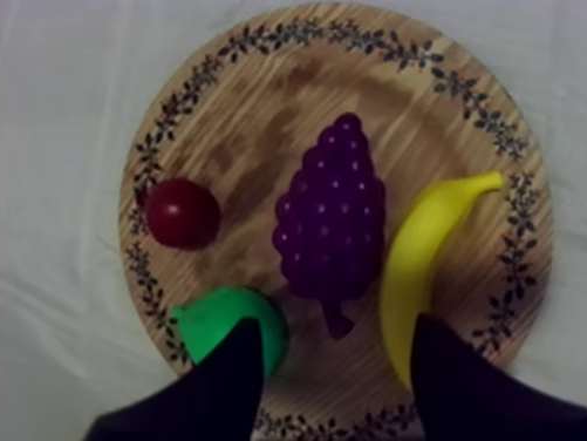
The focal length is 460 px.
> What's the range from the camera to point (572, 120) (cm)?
approximately 26.0 centimetres
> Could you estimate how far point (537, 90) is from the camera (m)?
approximately 0.266 metres
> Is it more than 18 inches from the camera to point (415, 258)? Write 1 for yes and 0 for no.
0
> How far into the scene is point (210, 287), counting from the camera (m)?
approximately 0.349 metres
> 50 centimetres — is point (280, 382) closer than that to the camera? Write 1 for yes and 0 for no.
1
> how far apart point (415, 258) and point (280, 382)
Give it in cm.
approximately 14.7 centimetres
